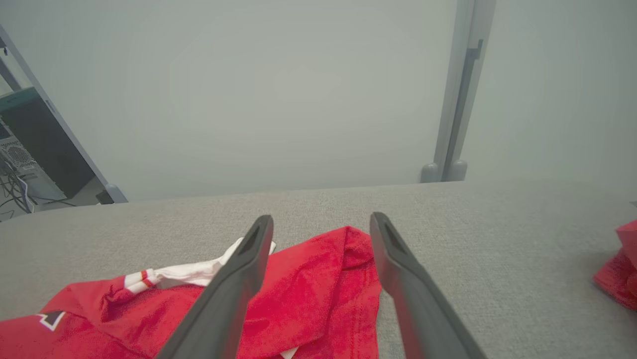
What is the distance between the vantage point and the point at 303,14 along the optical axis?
17.73 inches

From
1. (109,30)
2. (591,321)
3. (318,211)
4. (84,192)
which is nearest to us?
(591,321)

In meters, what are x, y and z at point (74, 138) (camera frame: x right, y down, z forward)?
(-0.679, -0.173, 0.661)

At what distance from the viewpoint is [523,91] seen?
49.4cm

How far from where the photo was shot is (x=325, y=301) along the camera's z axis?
186 mm

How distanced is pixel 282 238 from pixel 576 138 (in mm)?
711

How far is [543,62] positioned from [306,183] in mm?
570

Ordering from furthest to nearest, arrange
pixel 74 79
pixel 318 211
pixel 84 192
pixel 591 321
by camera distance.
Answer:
pixel 84 192 → pixel 74 79 → pixel 318 211 → pixel 591 321

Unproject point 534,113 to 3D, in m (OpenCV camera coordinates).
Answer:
(0.468, -0.190, 0.518)

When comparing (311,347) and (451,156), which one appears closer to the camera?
(311,347)

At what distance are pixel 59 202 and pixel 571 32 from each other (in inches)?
77.13

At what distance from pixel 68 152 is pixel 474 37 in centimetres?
182.4

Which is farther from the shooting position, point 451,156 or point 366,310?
point 451,156

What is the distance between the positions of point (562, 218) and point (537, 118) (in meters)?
0.394

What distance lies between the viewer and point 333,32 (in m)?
0.464

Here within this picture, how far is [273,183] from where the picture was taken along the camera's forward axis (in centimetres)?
69.4

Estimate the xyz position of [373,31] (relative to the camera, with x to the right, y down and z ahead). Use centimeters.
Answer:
(10.5, -31.9, 45.7)

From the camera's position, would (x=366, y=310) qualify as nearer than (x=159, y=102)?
Yes

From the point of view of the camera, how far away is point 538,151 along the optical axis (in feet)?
1.869

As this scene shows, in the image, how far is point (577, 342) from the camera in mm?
162

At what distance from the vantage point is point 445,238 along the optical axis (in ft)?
0.835

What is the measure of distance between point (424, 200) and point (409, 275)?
0.867ft

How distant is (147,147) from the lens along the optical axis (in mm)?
658
